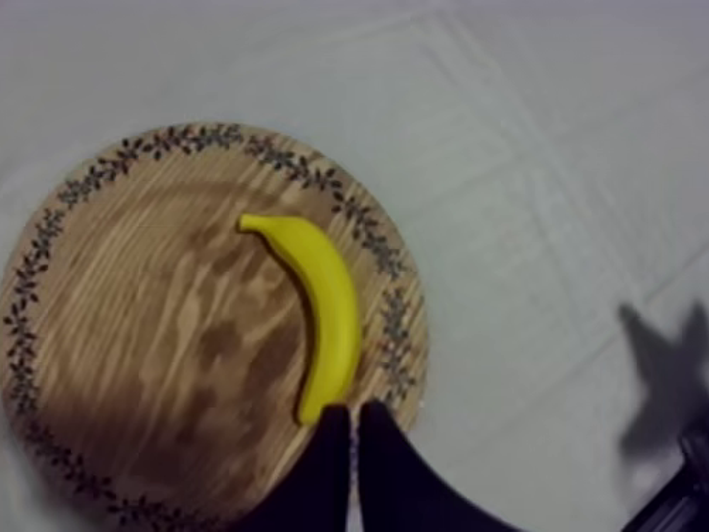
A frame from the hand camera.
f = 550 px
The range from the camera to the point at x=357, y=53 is 47.6 centimeters.
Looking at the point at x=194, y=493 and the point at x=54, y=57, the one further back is the point at x=54, y=57.
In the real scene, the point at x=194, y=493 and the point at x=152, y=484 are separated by 3.1 centimeters, point to point.
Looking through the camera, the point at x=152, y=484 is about 34.7 centimeters away.
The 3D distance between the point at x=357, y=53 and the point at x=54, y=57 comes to 28.7 centimeters.
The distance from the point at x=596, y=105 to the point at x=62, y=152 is 51.0 centimeters.
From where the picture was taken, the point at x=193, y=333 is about 38.4 centimeters away.
